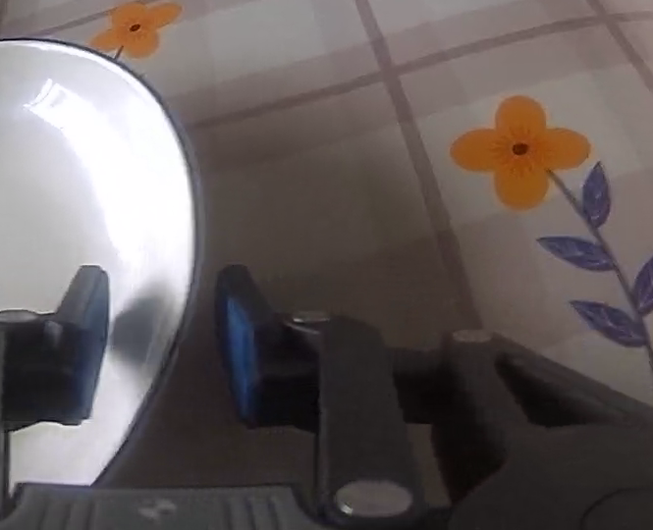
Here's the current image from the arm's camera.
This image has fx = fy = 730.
Operator: What's the distance between the spot at pixel (352,202) and the spot at pixel (546,283), in centimetres? Roughly is fine.
Robot: 5
Operator: What's the camera depth reading for the spot at pixel (281,155), in centimetres? Roughly is fine.
Robot: 20
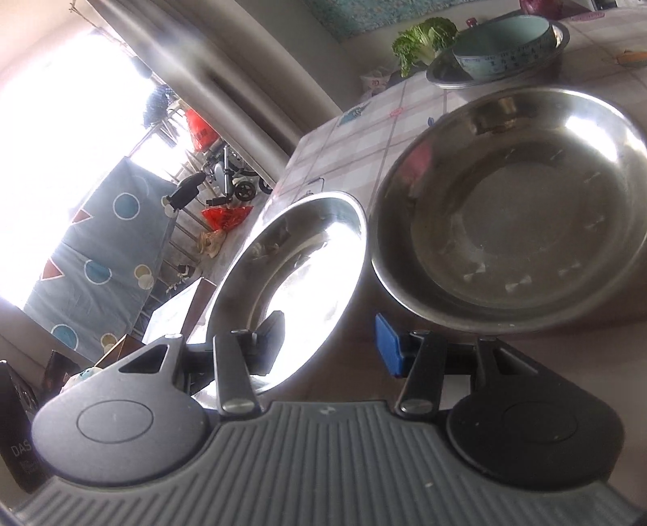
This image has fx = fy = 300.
Operator: What's the distance between the spot at pixel (223,200) and the spot at pixel (483,47), in centimetres? Roughly is fine.
Robot: 165
Operator: What's the camera depth reading for the spot at pixel (146,83), in centimetres? Roughly is fine.
Robot: 202
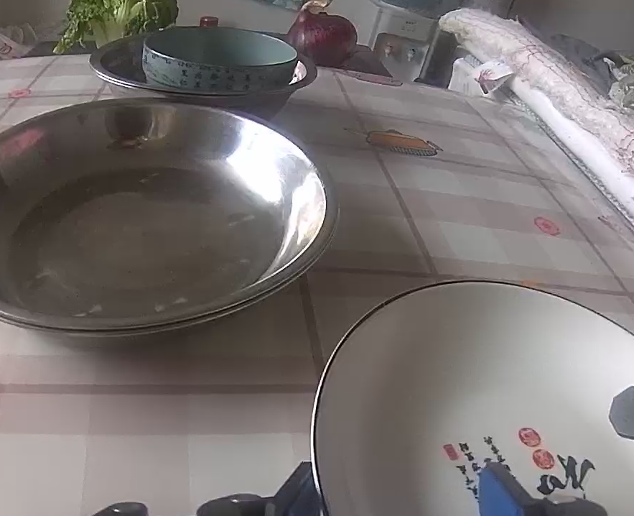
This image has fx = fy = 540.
Operator: What's the distance between the spot at pixel (356,427) and the spot at pixel (447,451), in centimetres? Roughly is fine.
Robot: 4
Operator: What's the camera depth reading for the spot at pixel (96,11), in centimetres? Roughly is fine.
Robot: 59
